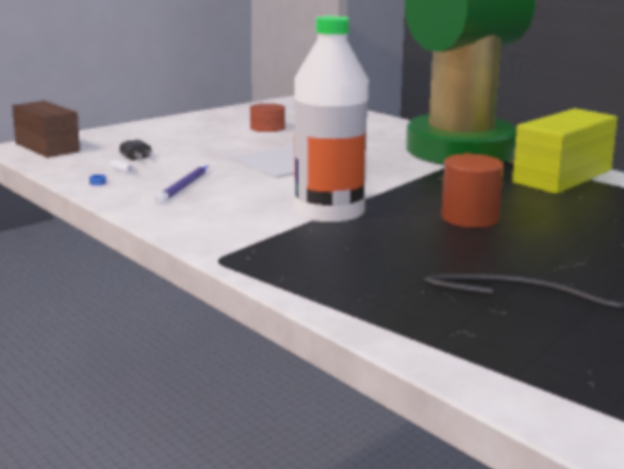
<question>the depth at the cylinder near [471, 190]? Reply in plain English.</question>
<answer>About 0.726 m.</answer>
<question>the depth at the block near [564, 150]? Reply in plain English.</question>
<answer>About 0.818 m.</answer>
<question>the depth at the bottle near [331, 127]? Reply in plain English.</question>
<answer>About 0.721 m.</answer>
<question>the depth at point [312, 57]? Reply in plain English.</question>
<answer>About 0.719 m.</answer>
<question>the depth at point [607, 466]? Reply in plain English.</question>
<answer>About 0.425 m.</answer>
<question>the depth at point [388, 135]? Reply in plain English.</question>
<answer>About 1.055 m.</answer>
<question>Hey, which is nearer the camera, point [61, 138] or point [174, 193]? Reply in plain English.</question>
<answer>The nearer one is point [174, 193].</answer>
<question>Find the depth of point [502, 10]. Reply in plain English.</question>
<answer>It's about 0.873 m away.</answer>
